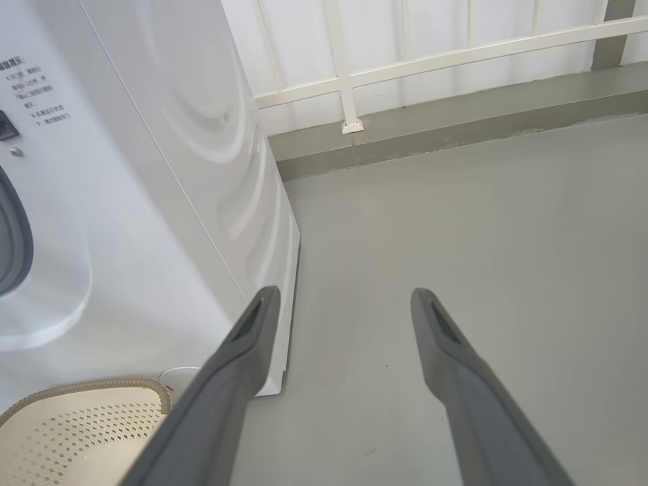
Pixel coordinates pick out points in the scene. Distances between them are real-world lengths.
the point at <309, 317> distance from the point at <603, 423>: 428 millimeters
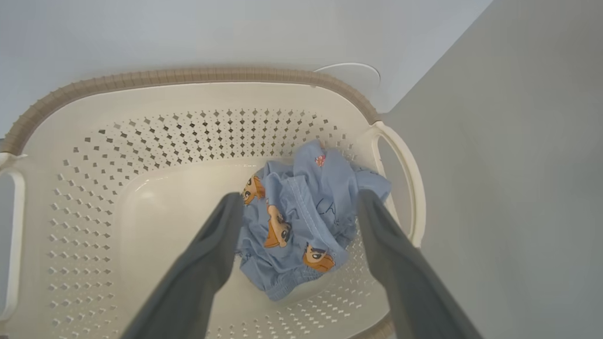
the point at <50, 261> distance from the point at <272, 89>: 218 millimeters
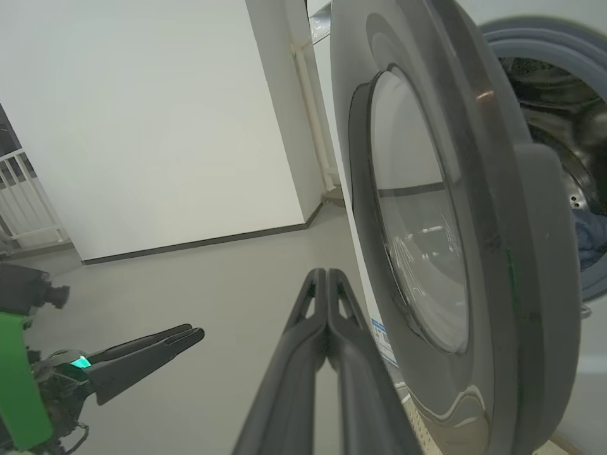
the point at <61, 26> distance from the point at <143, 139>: 655 millimeters
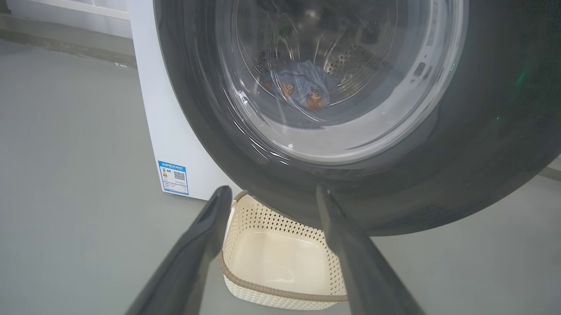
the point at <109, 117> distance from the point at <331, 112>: 764 millimeters
